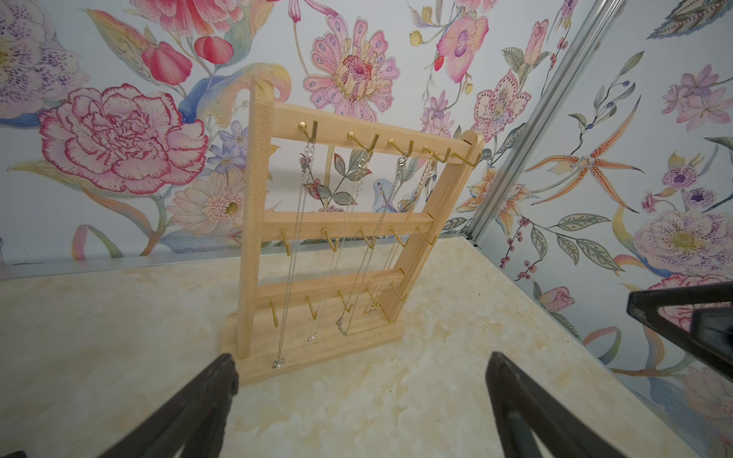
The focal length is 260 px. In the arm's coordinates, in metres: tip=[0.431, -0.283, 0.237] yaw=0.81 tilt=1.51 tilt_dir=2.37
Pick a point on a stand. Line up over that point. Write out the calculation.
Stand: pixel (254, 221)
Going straight down, the gripper lands: below the image
Offset right in the image ~ -0.081 m
Offset up in the image ~ 0.122 m
Image right, in the arm's axes = (cos(yaw), sin(yaw)) = (cos(0.81), sin(0.81)) = (0.689, 0.724)
Image up, in the arm's axes = (-sin(yaw), cos(yaw)) = (-0.724, 0.689)
Move = offset right * image right + offset up * image up = -0.081 * (0.689, 0.724) + 0.122 * (-0.724, 0.689) = (-0.144, 0.025) m
New position = tip + move = (0.431, -0.283) + (-0.144, 0.025) = (0.287, -0.258) m
Length of the move = sqrt((-0.144)**2 + 0.025**2) = 0.146 m
Lined up before moving (within 0.02 m)? 0.146 >= 0.02, so no
